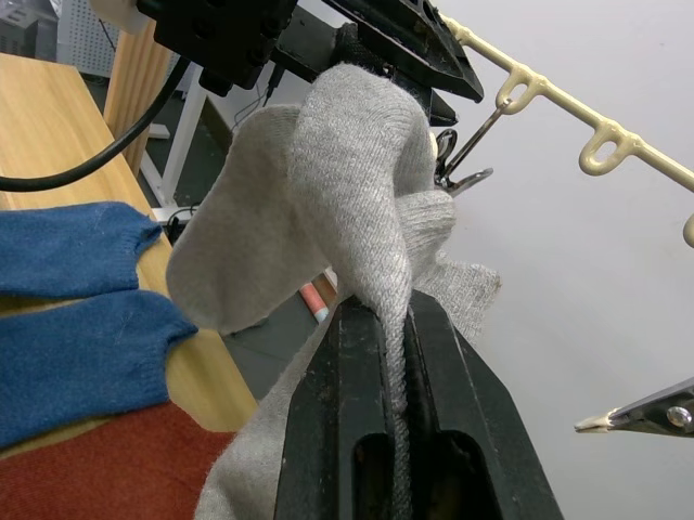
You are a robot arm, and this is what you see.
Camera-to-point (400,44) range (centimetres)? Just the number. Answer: 15
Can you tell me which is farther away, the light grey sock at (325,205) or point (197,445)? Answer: point (197,445)
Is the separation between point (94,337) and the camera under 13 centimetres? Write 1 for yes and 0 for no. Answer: 0
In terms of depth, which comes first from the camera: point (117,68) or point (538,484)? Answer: point (538,484)
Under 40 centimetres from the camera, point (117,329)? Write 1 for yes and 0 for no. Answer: 1
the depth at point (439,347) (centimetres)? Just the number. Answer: 7
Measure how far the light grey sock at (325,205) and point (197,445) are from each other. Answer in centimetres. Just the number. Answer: 22
